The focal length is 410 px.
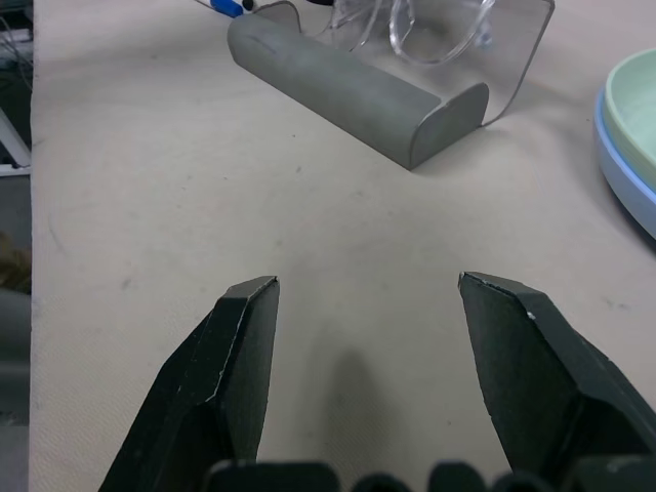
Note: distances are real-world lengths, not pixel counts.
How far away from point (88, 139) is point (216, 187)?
81 mm

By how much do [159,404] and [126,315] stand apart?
9.1cm

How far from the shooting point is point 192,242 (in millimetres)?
161

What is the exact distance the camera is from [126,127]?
0.211m

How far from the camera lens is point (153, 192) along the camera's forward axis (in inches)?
7.06

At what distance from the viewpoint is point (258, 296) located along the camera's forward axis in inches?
3.33

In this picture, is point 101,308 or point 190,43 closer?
point 101,308

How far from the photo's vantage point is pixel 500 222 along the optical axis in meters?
0.165

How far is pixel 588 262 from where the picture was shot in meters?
0.152

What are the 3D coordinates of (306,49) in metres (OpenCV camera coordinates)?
(-0.007, -0.100, 0.204)

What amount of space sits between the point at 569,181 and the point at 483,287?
0.405 ft

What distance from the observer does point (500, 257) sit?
15.4 centimetres

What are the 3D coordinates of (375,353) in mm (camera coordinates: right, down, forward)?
(17, 34, 130)

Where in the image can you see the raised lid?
(513,62)

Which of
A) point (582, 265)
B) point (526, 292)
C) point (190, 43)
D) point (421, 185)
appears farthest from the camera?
point (190, 43)

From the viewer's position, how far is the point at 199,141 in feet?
0.660

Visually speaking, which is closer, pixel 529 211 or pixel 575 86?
pixel 529 211

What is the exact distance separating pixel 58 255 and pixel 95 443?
3.07 inches
